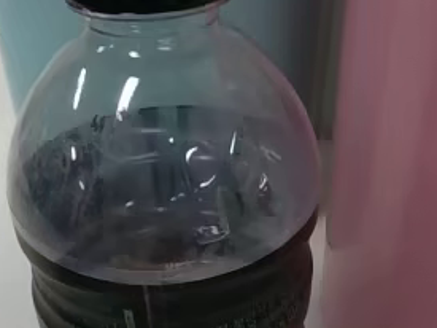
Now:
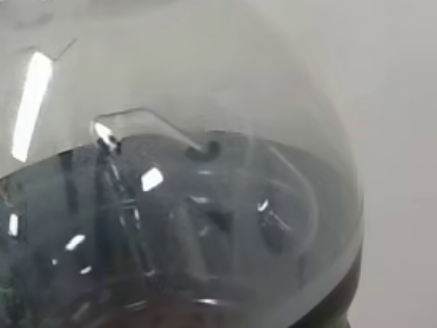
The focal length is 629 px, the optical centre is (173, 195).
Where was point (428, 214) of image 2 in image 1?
out of view
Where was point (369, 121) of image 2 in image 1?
out of view
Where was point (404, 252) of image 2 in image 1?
out of view
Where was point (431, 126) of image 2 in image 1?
out of view
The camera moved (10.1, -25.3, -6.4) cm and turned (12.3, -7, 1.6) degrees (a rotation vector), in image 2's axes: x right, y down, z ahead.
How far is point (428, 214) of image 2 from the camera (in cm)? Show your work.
In image 1: out of view, so can't triangulate
Estimated depth ~ 22.0 cm
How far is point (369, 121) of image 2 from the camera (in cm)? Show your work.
In image 1: out of view, so can't triangulate
Estimated depth ~ 22.3 cm
